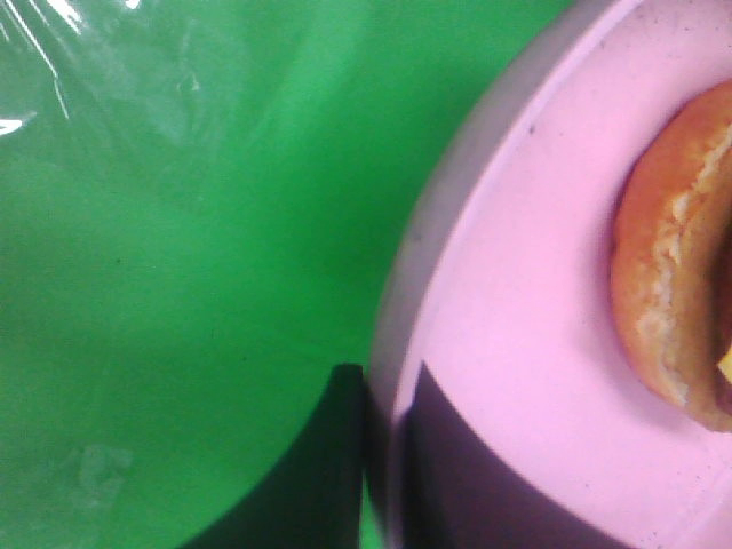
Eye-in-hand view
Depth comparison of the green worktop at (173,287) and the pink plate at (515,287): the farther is the green worktop.
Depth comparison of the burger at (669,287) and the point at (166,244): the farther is the point at (166,244).
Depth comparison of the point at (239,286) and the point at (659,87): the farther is the point at (239,286).
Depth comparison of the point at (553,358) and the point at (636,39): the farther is the point at (553,358).
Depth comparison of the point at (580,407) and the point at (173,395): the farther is the point at (173,395).
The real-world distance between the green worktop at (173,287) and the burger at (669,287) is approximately 150 mm.
